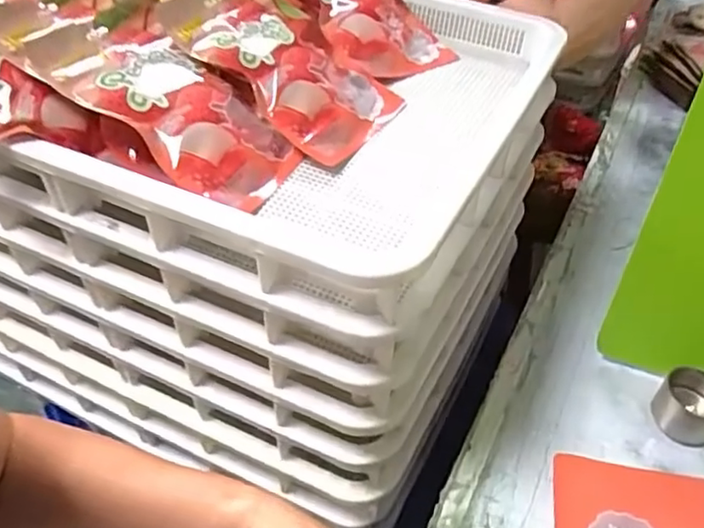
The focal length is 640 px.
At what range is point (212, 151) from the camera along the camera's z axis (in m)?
0.540

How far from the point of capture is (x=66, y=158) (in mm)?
510

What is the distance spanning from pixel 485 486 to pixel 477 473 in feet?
0.046

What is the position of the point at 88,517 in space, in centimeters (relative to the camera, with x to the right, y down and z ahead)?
(-16.9, 16.2, 41.7)

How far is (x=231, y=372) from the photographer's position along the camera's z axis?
1.950 ft

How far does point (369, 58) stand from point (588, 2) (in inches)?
12.90

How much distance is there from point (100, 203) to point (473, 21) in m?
0.471

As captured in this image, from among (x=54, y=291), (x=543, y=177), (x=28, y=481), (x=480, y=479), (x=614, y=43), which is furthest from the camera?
(x=614, y=43)

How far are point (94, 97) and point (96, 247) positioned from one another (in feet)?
0.468

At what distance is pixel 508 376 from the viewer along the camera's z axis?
0.683 metres

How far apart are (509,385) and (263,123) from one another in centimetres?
36.8

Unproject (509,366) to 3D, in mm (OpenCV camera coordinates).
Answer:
(171, 112, 691)

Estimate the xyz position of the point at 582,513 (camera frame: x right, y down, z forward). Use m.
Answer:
(0.202, 0.218, 0.553)

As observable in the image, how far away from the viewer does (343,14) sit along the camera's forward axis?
2.312 ft

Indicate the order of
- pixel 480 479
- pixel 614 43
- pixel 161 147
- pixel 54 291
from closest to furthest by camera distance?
pixel 161 147, pixel 480 479, pixel 54 291, pixel 614 43

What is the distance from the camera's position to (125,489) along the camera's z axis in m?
0.410

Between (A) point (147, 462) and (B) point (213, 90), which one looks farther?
(B) point (213, 90)

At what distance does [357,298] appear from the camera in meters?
0.489

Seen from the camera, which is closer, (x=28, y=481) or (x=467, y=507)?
(x=28, y=481)

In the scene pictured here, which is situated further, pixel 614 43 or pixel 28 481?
pixel 614 43

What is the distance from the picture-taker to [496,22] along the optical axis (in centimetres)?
74.3

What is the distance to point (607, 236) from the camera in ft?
2.794

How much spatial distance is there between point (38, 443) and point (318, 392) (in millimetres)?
231
